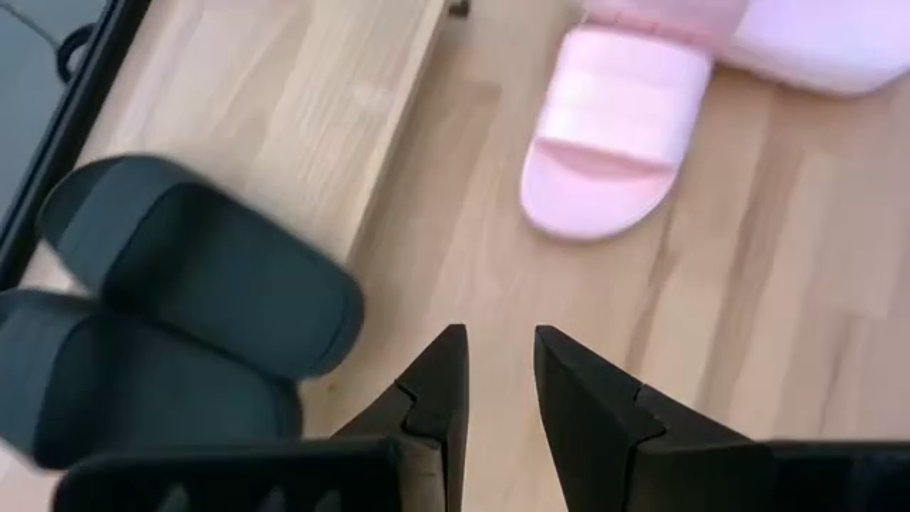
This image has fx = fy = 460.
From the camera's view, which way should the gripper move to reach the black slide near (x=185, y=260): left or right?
left
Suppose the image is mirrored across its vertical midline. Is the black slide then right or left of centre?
right
